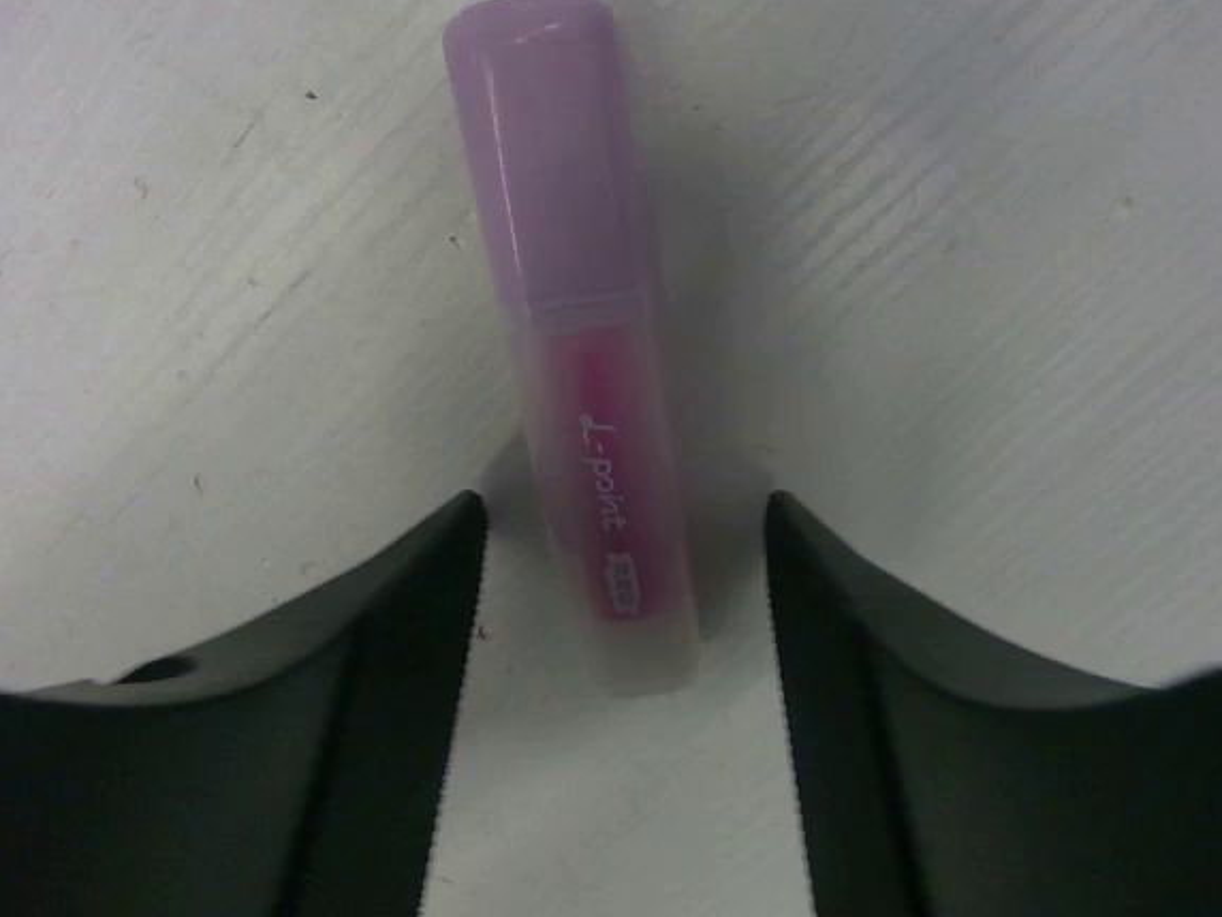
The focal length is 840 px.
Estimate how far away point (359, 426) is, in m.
0.147
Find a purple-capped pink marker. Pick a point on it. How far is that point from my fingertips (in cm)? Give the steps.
Where the fingertips would meet: pixel (614, 548), depth ≈ 14.8 cm
Purple-capped pink marker: pixel (584, 319), depth ≈ 12.7 cm
Ahead = object depth - fingertip depth = 12.7 - 14.8 = -2.1 cm
Right of the fingertips ≈ -0.3 cm
Down from the fingertips ≈ -3.8 cm
Total distance = √(ahead² + right² + down²) = √((-2.1)² + (-0.3)² + (-3.8)²) = 4.4 cm
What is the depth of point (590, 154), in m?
0.119
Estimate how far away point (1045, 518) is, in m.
0.153
